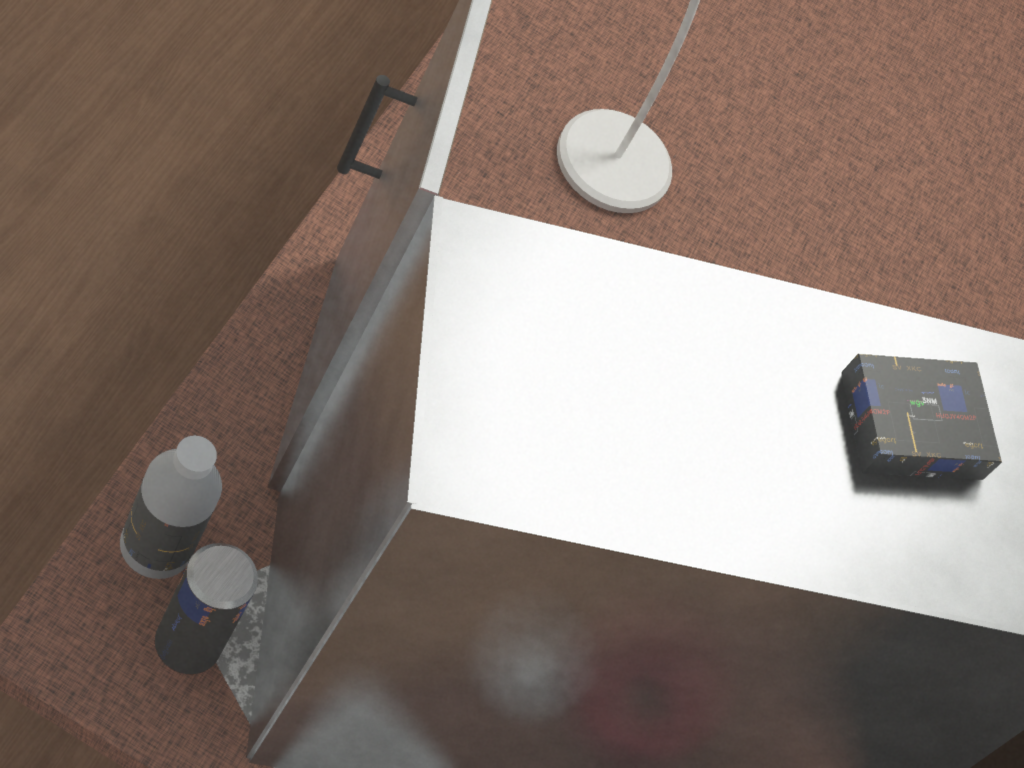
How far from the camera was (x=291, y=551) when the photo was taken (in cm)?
167.9

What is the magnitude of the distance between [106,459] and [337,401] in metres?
1.099

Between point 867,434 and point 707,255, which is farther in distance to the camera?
point 707,255

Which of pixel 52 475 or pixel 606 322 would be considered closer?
pixel 606 322

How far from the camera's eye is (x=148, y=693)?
167.6cm

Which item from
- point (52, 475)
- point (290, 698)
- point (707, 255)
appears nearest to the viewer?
point (290, 698)

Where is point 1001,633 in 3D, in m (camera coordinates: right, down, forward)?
(0.319, 0.162, 1.417)

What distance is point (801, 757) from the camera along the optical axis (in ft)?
5.279

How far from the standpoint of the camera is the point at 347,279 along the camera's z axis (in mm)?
1740

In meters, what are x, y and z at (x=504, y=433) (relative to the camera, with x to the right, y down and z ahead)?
(-0.005, 0.031, 1.363)

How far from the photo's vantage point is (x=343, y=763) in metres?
1.665

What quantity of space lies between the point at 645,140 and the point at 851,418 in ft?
2.294

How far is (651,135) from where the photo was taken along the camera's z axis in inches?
82.88

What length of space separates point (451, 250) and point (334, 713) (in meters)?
0.377

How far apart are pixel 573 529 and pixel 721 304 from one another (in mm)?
218

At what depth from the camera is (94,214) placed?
2.829 meters

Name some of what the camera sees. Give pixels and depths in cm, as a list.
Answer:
- box (920,417): 144.4 cm
- can (205,608): 159.0 cm

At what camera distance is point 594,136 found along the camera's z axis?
2081 mm
